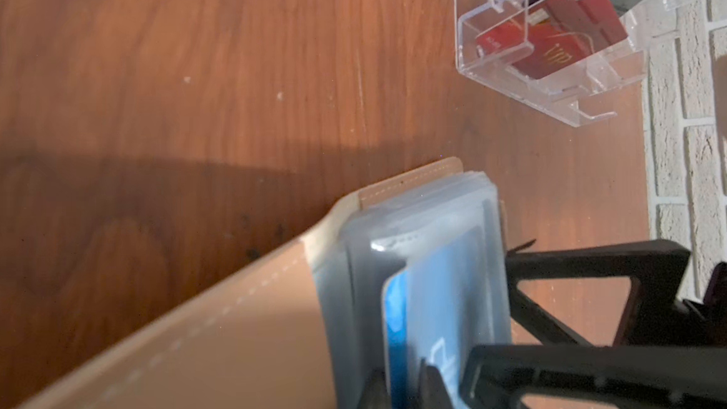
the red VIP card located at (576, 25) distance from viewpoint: 20 cm
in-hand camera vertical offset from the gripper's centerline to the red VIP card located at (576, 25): 4 cm up
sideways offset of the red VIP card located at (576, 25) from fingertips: 8 cm right
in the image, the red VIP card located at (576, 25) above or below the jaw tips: above
